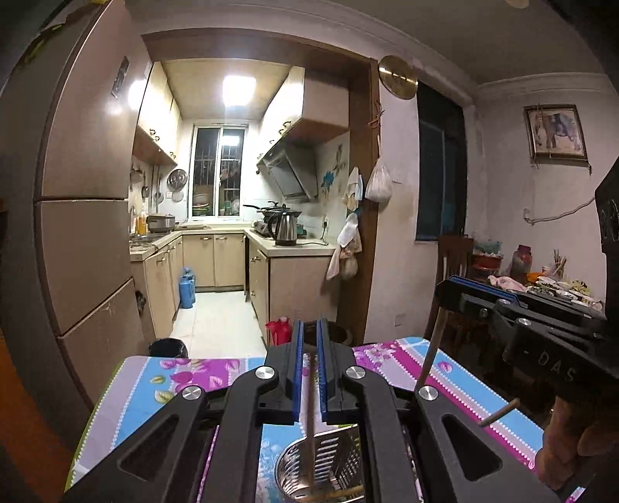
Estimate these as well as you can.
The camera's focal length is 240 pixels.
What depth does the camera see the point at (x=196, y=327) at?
It's 1963 millimeters away.
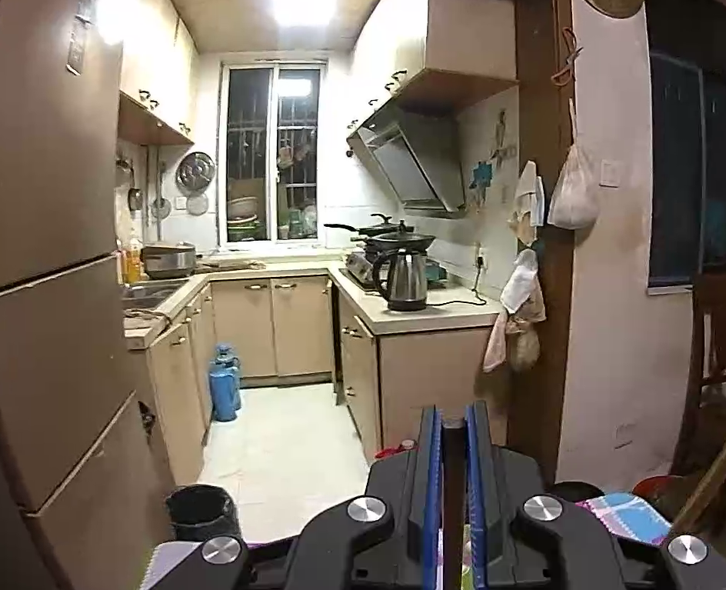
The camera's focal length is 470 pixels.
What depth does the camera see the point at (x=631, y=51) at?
It's 1316 millimeters away.
